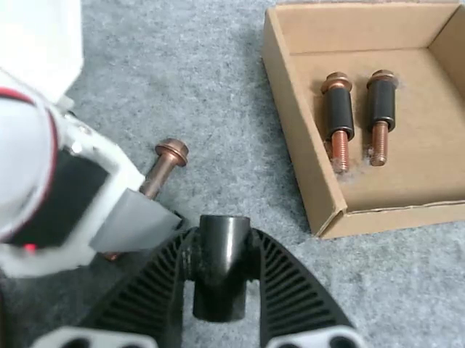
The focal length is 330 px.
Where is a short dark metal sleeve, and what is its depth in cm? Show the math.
Location: (338, 104)
Opposite edges: (326, 115), (351, 113)
Apparent size = √((351 − 326)² + (115 − 113)²) = 25 px
Actual size ≈ 1.6 cm
Distance from the camera = focal length × actual size ÷ apparent size = 330 × 1.6 ÷ 25 = 21.1 cm
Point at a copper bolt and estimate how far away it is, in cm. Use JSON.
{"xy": [171, 150], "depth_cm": 18.7}
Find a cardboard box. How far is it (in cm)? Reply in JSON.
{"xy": [314, 40], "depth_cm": 24.7}
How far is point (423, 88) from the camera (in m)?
0.250
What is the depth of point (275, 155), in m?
0.207
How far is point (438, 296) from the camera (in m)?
0.172
